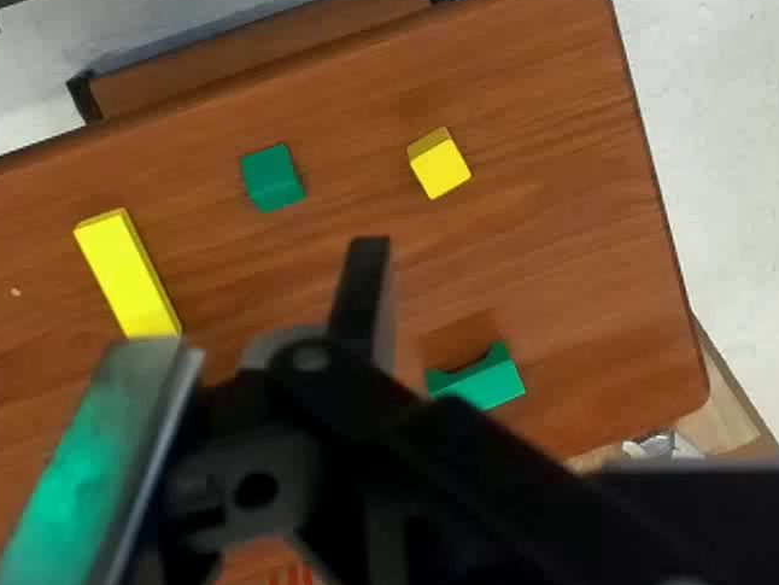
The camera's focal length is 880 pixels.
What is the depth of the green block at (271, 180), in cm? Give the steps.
True size ≈ 3.6 cm
Opposite edges: (260, 151), (281, 206)
Size in the image = √((281 - 260)² + (206 - 151)²) = 59 px
Distance from the camera = focal length × true size / size in the image = 880 × 3.6 / 59 = 53.7 cm
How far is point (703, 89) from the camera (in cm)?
144.2
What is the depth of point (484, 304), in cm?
61.1
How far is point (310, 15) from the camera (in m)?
1.207
